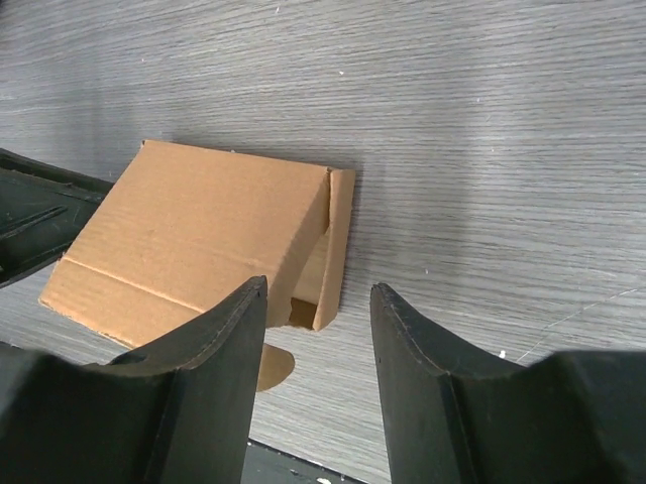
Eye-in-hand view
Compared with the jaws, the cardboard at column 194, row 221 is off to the left.
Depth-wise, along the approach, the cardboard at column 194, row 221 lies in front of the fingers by 1.9in.
